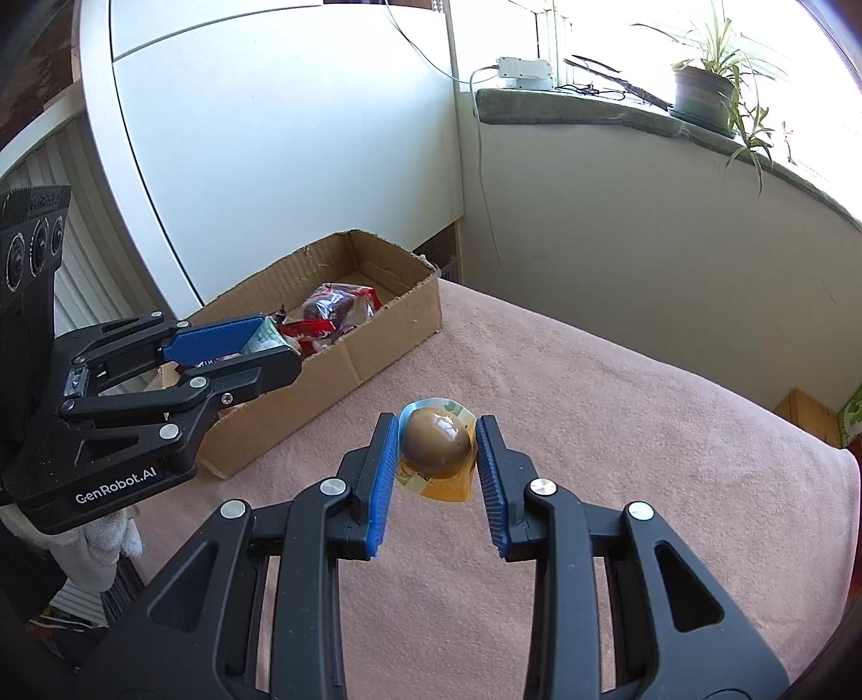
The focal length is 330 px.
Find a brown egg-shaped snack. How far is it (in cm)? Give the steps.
Location: (435, 441)
Edges: (404, 428), (465, 458)
Span in pixels = √((465 - 404)² + (458 - 428)²) = 68 px
Actual span ≈ 2.5 cm
Distance = focal length · actual span / span in pixels = 330 · 2.5 / 68 = 12.1 cm
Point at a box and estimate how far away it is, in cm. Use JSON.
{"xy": [256, 426], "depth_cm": 21.4}
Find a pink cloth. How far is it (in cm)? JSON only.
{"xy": [510, 361], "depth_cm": 28.3}
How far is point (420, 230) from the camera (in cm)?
69.1
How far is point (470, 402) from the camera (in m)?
0.259
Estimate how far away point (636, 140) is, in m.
0.426
